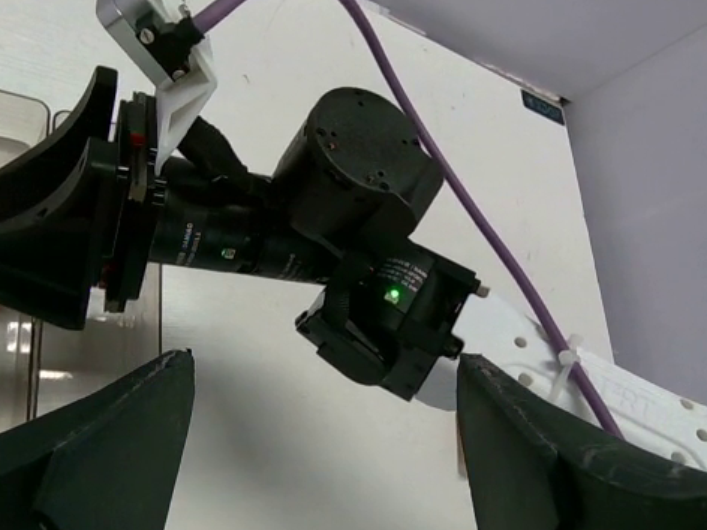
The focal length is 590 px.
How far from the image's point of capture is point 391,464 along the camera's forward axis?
560 millimetres

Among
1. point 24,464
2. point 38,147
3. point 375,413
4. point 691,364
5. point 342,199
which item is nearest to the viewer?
point 24,464

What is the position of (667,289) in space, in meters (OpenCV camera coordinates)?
(0.465, 0.037, 0.873)

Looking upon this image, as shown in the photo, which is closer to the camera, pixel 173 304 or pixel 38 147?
pixel 38 147

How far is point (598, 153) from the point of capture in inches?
39.38

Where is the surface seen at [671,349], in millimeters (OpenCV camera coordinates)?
(465, 124, 856)

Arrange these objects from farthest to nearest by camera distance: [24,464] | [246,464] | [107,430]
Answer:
[246,464] > [107,430] > [24,464]

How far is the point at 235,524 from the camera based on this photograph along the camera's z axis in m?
0.451

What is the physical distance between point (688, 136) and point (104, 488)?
0.983 m

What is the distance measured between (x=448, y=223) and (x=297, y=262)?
434mm

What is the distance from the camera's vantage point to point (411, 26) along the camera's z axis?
839mm

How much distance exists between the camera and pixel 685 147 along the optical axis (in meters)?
0.886

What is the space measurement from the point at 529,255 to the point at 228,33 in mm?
475

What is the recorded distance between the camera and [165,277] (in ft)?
1.579

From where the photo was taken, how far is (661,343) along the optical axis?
869 millimetres

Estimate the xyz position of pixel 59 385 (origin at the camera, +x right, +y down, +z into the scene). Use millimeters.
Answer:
(-209, 85, 407)

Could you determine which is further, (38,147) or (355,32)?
(355,32)

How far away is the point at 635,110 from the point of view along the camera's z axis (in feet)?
3.141

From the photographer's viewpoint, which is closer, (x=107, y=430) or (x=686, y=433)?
(x=107, y=430)

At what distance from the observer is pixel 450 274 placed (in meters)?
0.329

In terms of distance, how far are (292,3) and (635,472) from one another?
2.264ft

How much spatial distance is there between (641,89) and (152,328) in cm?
85.9

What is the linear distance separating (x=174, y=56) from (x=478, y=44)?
2.424 ft
